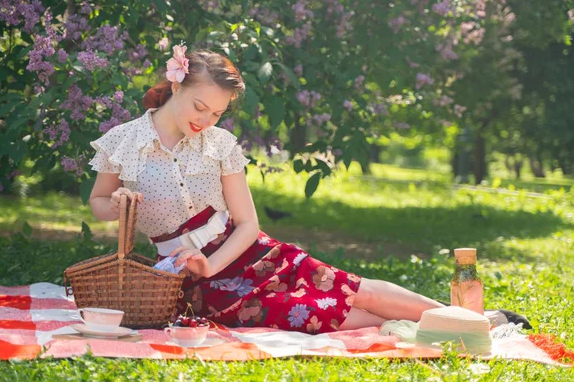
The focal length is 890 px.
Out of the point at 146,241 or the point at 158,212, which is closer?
the point at 158,212

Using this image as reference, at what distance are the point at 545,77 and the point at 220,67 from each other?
30.2 ft

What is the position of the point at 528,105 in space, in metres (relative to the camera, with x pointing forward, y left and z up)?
(12.83, -3.46, 1.23)

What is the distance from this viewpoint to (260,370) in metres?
3.08

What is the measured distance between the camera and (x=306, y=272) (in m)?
4.08

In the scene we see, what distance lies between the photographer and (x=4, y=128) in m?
5.77

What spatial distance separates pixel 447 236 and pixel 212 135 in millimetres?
5853

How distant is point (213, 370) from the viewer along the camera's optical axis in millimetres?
3082

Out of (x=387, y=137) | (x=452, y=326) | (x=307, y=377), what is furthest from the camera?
(x=387, y=137)

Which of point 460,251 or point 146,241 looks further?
point 146,241

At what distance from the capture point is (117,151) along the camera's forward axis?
393 centimetres

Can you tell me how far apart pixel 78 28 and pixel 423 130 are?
12.0 metres

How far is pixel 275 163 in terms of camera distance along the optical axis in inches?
365

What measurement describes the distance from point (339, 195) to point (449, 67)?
7.09m

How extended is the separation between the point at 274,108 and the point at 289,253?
1.96m

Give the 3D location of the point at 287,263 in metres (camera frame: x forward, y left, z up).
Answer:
(4.09, 0.00, -0.33)

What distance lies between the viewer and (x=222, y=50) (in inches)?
225

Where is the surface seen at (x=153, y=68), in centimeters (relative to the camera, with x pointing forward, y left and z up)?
(615, 92, 84)

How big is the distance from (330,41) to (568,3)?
3012 mm

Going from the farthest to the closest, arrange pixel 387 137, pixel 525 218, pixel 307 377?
pixel 525 218
pixel 387 137
pixel 307 377

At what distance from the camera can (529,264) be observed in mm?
7216

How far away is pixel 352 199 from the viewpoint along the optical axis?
14960mm

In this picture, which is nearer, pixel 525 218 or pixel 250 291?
pixel 250 291
